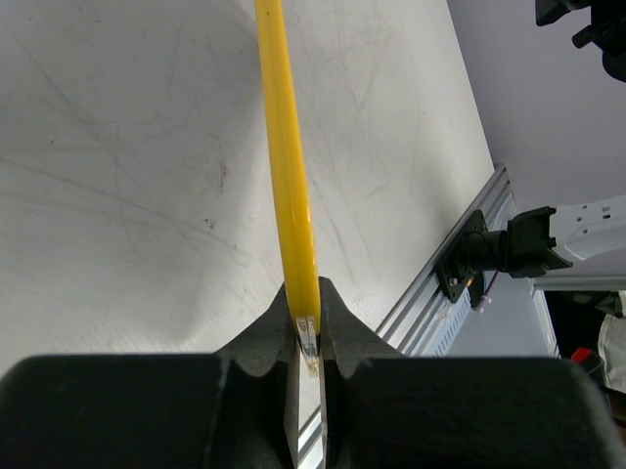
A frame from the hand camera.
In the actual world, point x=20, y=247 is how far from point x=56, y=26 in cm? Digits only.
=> 13.9
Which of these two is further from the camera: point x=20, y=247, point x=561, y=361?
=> point x=20, y=247
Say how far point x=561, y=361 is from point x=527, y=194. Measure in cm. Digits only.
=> 91.6
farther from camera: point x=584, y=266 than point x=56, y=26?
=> Yes.
